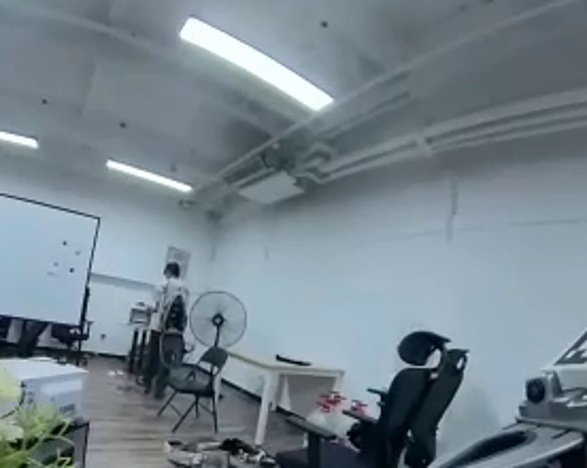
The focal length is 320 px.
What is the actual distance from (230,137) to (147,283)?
280.8 centimetres

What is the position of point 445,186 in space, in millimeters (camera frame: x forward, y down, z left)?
(3098, -479, -1430)

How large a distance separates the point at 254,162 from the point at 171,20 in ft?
6.480

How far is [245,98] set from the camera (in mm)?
3593

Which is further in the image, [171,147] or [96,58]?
[171,147]

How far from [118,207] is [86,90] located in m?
2.117

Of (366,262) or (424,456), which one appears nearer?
(424,456)

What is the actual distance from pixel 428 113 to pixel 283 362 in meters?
2.902

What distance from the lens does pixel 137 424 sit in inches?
86.57

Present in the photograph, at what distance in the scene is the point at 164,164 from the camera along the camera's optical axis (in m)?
4.650

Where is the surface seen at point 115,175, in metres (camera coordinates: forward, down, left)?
(4.850, -1.087, 2.849)

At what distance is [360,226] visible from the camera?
3.690 meters

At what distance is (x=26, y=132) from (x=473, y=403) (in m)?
5.934

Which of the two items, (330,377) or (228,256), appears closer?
(330,377)

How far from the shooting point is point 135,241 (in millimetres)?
5029

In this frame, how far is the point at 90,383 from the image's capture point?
2.963 m

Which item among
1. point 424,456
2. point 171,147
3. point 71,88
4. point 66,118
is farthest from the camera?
point 171,147

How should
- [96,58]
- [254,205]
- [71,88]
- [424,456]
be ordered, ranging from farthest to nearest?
[254,205]
[71,88]
[96,58]
[424,456]

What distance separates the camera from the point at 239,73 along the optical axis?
10.621 ft

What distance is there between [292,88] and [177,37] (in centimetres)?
139.7

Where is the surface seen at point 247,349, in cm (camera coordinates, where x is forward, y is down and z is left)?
(434.9, 164.6, 61.6)

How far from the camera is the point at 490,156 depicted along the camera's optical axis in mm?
2859

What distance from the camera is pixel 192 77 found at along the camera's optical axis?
3.215 m
